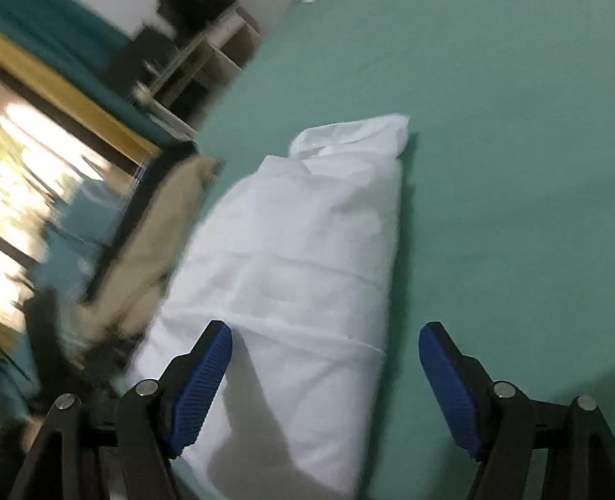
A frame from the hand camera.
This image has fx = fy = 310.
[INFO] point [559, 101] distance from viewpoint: 0.11m
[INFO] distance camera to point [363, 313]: 0.12m
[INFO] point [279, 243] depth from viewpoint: 0.14m
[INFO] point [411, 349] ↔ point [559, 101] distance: 0.16m
